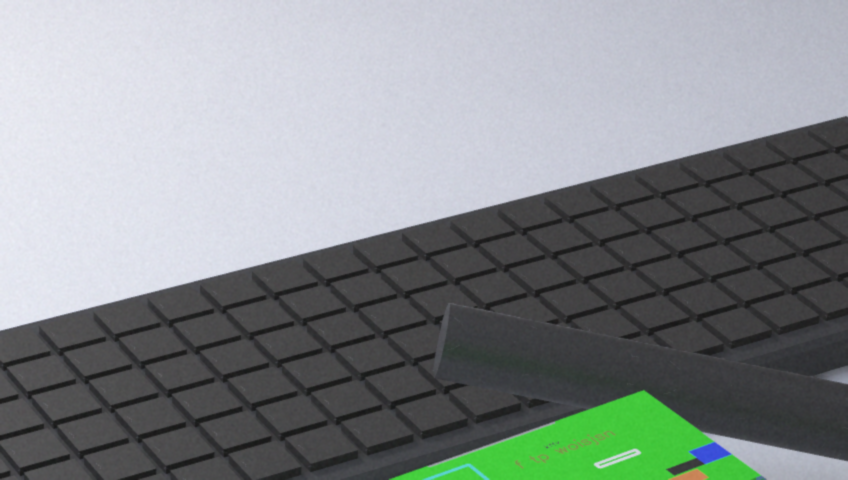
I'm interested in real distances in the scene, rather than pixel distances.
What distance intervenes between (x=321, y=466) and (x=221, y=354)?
0.223 ft

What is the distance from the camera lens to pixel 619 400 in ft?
1.90

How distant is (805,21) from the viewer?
46.58 inches

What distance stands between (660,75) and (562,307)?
8.65 inches

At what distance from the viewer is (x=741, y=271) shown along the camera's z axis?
965 mm

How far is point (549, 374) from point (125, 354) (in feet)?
0.53

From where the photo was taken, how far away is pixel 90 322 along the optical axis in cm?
92.1

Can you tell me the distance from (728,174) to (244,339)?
0.20 m

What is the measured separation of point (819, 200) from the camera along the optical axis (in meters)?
1.01

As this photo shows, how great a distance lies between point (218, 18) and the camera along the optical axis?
1.17m

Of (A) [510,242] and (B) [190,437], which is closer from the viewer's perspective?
(B) [190,437]

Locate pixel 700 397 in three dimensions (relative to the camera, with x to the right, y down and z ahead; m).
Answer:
(0.078, 0.044, 0.818)

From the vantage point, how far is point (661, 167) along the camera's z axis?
102.7 centimetres

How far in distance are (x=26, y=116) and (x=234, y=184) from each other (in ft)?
0.31

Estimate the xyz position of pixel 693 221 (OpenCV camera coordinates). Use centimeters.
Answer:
(9.3, -0.6, 99.8)

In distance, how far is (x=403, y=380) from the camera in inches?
35.25

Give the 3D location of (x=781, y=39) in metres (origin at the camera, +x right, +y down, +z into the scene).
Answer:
(0.144, -0.081, 1.167)

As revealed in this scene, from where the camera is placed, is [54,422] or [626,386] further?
[54,422]

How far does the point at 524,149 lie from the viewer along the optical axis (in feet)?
3.52

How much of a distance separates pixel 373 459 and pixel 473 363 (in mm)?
63

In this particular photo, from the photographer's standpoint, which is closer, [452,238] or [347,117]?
[452,238]

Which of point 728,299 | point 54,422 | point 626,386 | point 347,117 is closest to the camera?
point 626,386

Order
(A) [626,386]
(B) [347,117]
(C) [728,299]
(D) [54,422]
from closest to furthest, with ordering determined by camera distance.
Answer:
(A) [626,386]
(D) [54,422]
(C) [728,299]
(B) [347,117]
